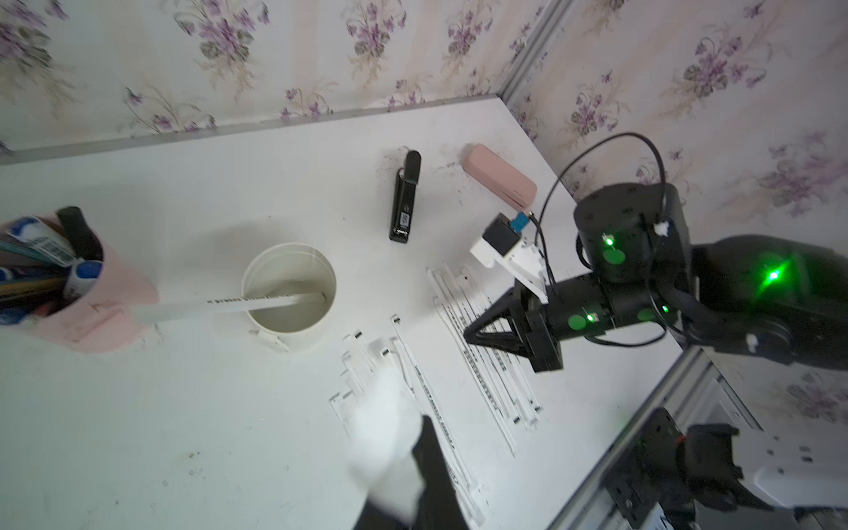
estimated depth of the pink case seen at (508, 183) (inches): 24.3
the pink pen cup seen at (95, 326) depth estimate (inches): 10.9
the pink case seen at (508, 183) width across (inches): 2.8
the pink case seen at (508, 183) length estimate (inches): 6.4
